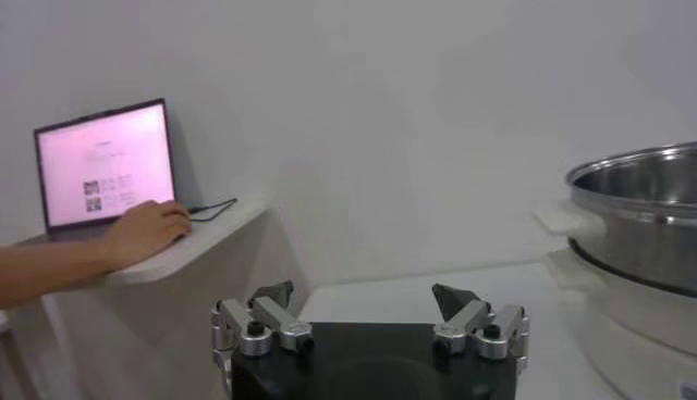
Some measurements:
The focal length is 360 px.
The depth of point (x=126, y=269) is 47.2 centimetres.
Relative to the camera, point (x=280, y=220) sits at a depth of 79.0 centimetres.
The offset in depth of point (x=222, y=76) relative to point (x=479, y=284) is 10.8 centimetres.
